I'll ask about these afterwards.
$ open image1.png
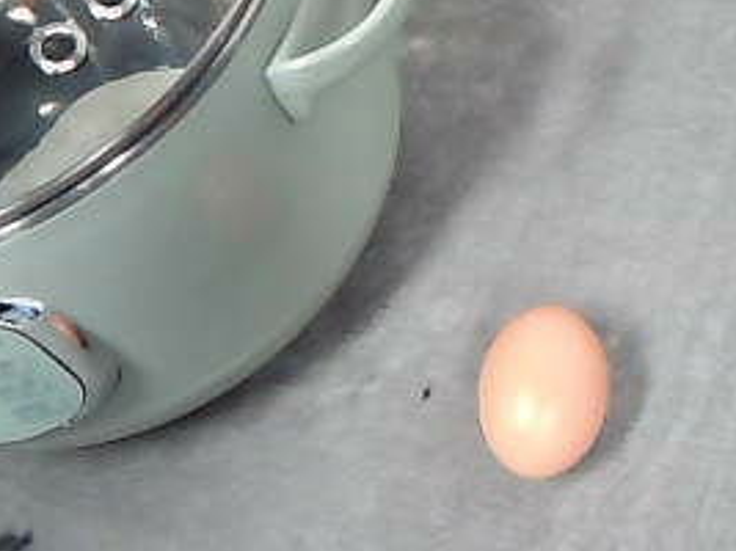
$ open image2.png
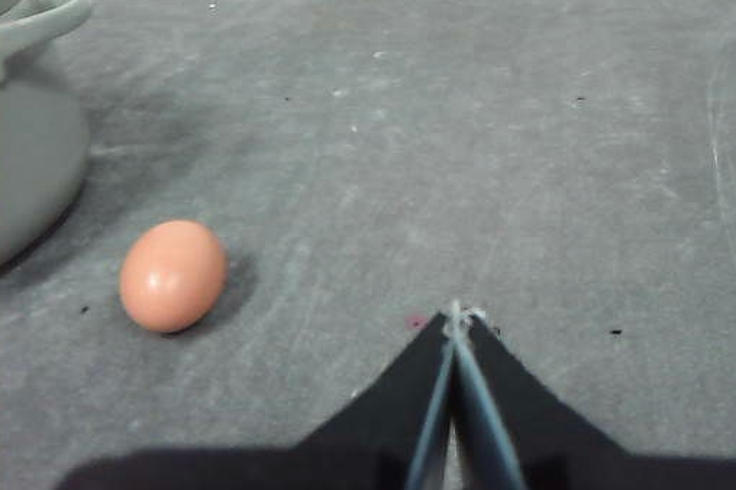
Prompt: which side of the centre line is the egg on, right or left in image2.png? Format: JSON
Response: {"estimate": "left"}

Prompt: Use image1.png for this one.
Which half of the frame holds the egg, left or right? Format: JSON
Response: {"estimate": "right"}

